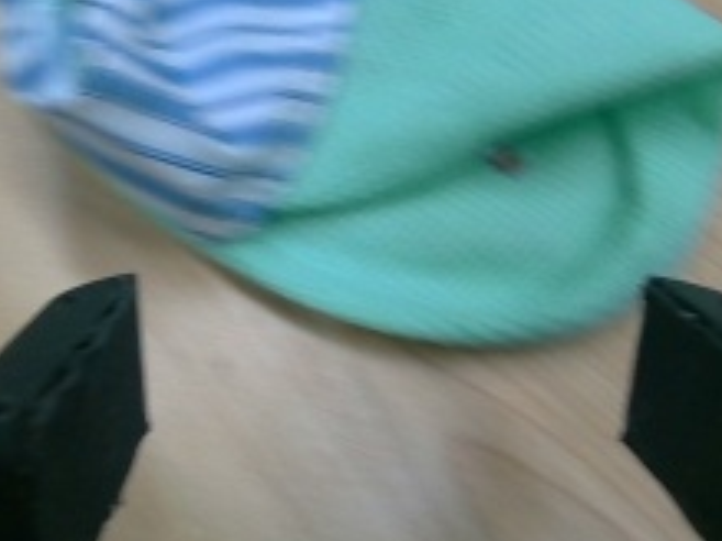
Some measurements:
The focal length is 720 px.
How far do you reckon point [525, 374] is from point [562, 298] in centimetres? 1.7
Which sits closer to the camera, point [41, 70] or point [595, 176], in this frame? point [41, 70]
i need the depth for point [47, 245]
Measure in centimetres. 14.0
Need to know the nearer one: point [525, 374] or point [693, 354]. point [693, 354]
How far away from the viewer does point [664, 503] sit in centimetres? 13.2
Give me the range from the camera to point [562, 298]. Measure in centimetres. 14.4
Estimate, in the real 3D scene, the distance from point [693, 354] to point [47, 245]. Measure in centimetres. 11.6
